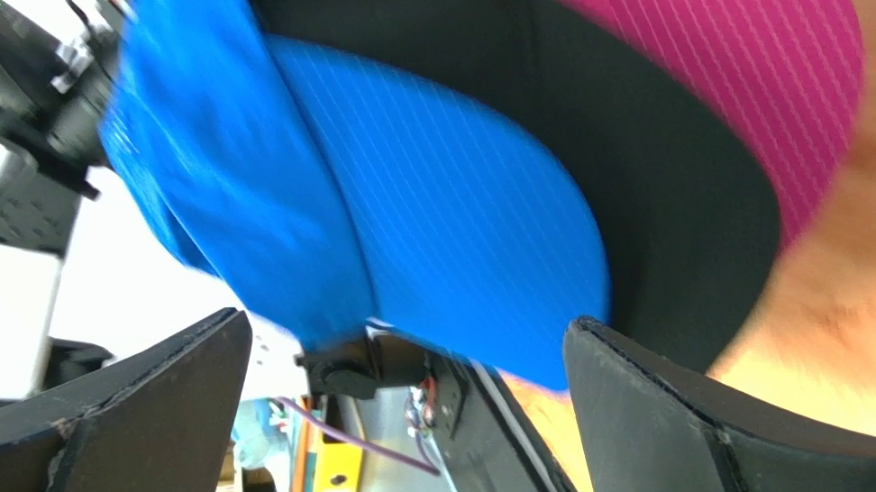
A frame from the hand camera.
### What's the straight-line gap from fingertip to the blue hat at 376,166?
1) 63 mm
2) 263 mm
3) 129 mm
1) 63 mm

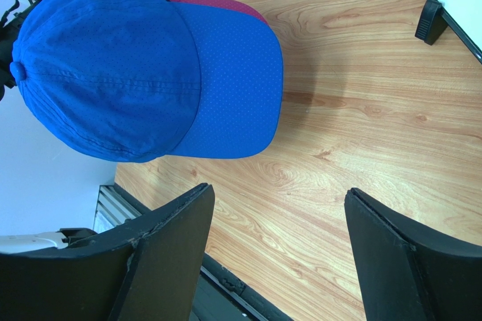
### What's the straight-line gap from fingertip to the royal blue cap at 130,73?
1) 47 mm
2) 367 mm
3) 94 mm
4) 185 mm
4) 185 mm

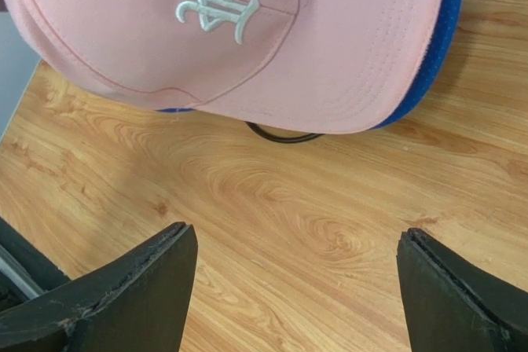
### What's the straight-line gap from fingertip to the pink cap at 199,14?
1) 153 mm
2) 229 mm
1) 153 mm

